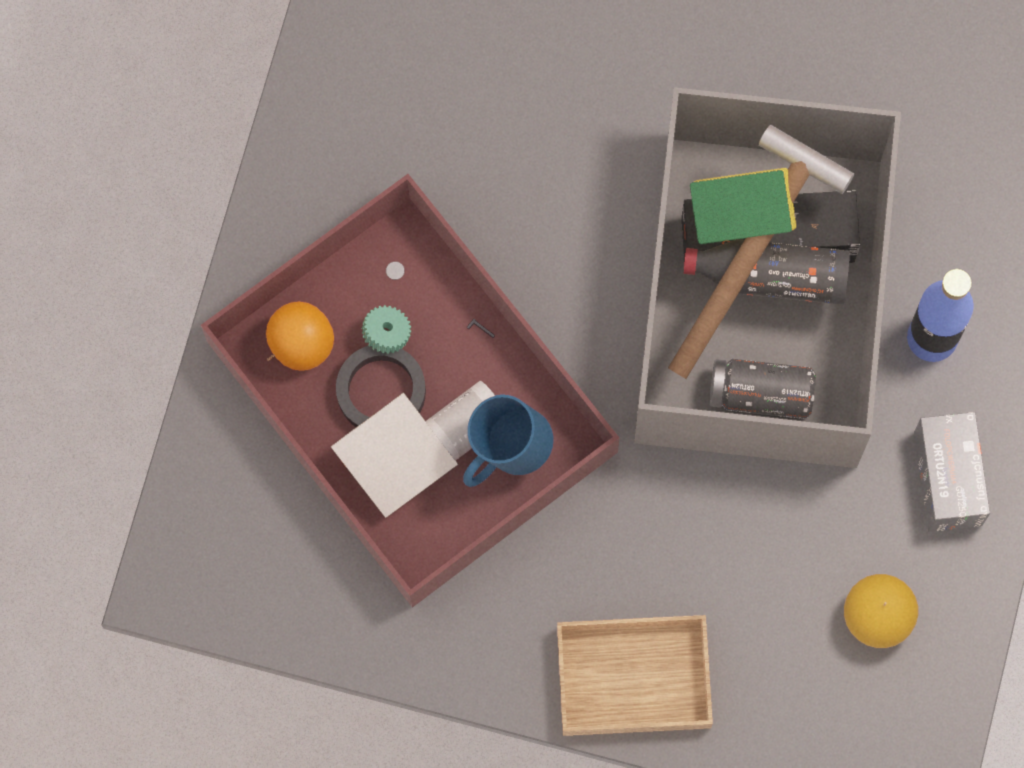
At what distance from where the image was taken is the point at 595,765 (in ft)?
15.057

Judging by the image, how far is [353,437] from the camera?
12.129 feet

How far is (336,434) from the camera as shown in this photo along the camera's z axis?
3768mm

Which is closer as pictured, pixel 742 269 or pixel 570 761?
pixel 742 269

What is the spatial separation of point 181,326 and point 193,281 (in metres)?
0.071

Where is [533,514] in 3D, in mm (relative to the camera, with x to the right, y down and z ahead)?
(25, 151, 3734)

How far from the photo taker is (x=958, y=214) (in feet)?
12.563

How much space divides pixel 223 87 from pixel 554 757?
44.12 inches

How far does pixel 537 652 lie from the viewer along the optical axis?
370.5 cm

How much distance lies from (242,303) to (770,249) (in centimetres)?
61.3

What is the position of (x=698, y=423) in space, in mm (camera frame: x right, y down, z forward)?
(210, 44, 3635)

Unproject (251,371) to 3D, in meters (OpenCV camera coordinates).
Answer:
(-0.305, -0.015, 3.787)

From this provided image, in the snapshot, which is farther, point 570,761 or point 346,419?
point 570,761

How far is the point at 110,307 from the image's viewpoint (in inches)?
187.49

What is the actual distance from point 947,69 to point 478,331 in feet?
2.126

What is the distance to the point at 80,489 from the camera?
469.5 cm

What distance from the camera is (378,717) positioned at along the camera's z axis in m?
4.609

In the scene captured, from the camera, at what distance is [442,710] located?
12.106 feet

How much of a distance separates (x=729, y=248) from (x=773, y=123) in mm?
168

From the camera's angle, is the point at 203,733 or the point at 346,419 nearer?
the point at 346,419

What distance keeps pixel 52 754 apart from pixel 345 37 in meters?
1.265
